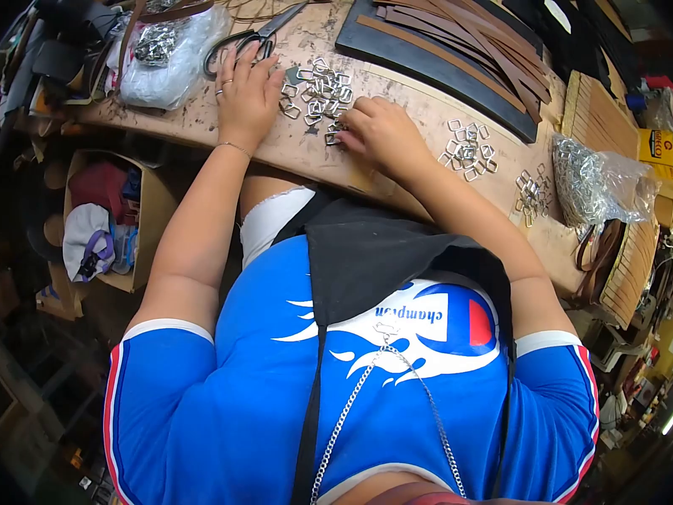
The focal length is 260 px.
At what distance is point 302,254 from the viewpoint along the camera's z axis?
22.3 centimetres

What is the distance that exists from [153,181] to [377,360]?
0.575 m

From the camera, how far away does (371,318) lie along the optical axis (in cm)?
18.8

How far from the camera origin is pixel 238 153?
31.0cm

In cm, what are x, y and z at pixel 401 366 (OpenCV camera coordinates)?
(4.7, 8.3, 17.2)

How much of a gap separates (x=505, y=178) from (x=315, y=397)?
0.462 metres

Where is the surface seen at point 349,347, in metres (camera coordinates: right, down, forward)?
(0.009, 0.068, 0.176)

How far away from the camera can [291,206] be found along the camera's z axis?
38.9cm

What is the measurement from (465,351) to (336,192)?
31.1 cm

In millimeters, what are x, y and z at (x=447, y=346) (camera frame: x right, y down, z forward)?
(83, 71, 171)

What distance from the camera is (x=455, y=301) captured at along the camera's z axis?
194 mm

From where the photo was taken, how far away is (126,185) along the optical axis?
481mm

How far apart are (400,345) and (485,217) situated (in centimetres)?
19.8

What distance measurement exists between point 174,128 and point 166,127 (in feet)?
0.071

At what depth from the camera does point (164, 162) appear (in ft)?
1.497

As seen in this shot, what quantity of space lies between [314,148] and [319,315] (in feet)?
0.888

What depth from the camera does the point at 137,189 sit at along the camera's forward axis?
47.9 cm

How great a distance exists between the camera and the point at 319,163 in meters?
0.369
